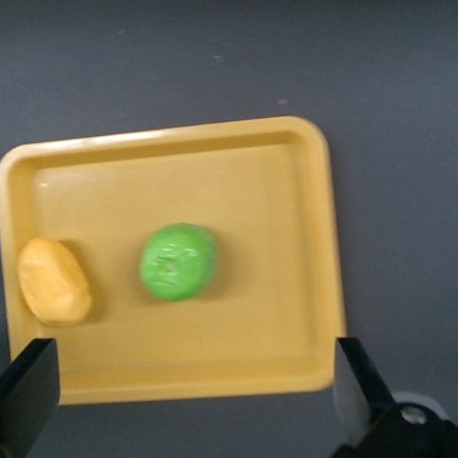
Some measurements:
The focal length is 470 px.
> If this photo were rotated 90 degrees counterclockwise, would the potato near (x=55, y=281) be above or below the apple near (x=179, y=263)?
[A] below [B] above
A
> Which image half, right or left, should the arm drop a lid in so it shares a side with the potato near (x=55, y=281)?
[A] right [B] left
B
> Taking x to grow rightward, would the offset dx = x_object - x_centre for the tray near (x=305, y=260) be negative or positive?
[A] positive [B] negative
A
